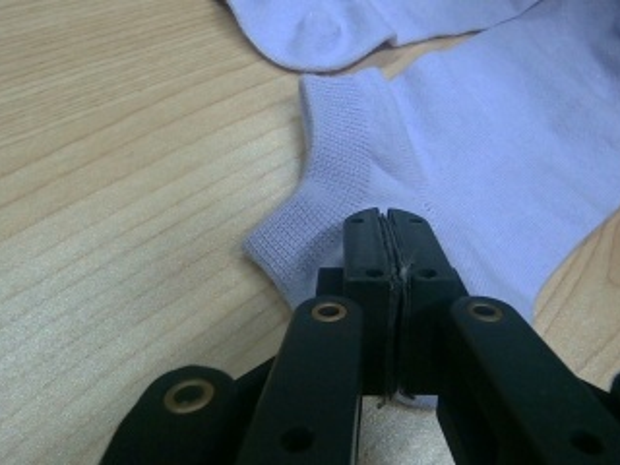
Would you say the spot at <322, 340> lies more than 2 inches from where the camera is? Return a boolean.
True

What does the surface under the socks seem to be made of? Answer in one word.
Wood

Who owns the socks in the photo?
I can't tell from the photo who owns the socks.

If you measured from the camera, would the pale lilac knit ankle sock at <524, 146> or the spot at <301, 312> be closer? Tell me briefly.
The spot at <301, 312> sits closer.

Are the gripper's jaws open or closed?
Closed together

